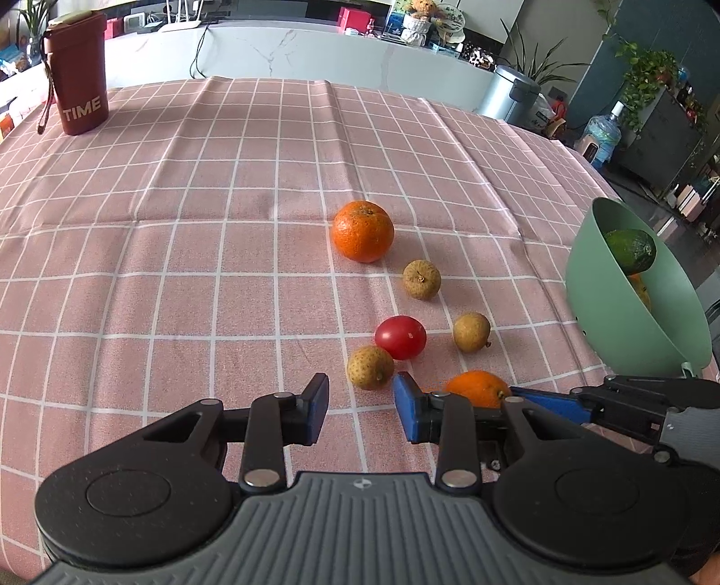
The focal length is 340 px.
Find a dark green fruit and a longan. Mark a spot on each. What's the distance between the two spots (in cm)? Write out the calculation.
Dark green fruit: pixel (630, 250), depth ≈ 17.3 cm
Longan: pixel (370, 367), depth ≈ 17.2 cm
Difference in the image plane ≈ 19.1 cm
Depth difference = 17.3 - 17.2 = 0.1 cm
Total distance = √(difference in the image plane² + depth difference²) = √(19.1² + 0.1²) = 19.1 cm
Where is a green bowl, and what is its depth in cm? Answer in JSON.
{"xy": [607, 288], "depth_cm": 20.3}
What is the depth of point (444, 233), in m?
0.281
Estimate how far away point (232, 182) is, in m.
0.259
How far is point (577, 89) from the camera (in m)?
1.728
